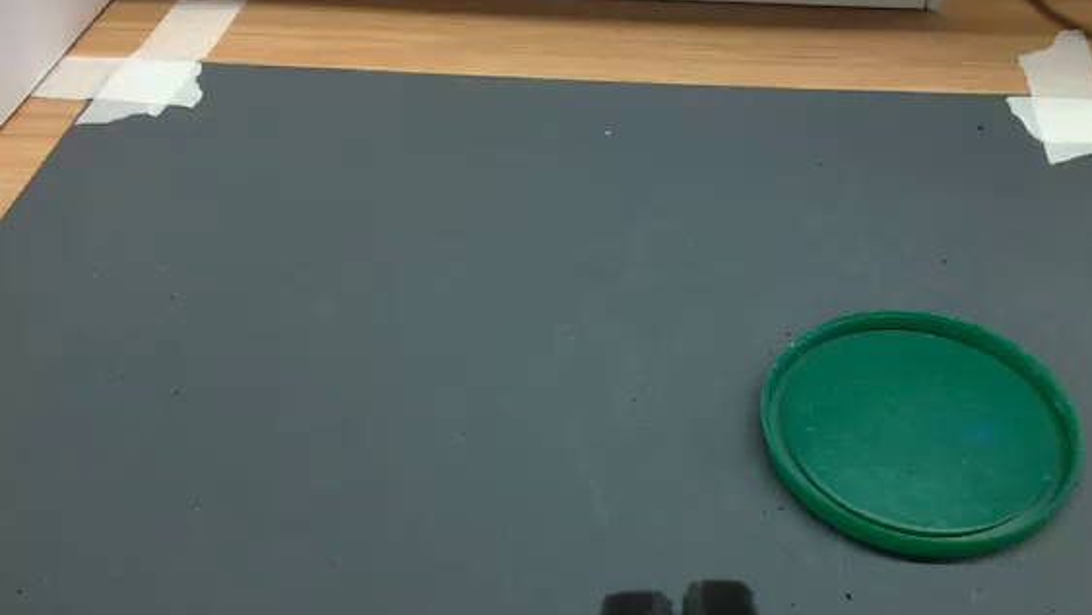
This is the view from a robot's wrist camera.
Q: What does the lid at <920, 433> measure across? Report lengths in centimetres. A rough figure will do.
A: The lid at <920, 433>: about 8 cm.
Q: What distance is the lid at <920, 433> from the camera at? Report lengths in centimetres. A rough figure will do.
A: Around 33 cm.
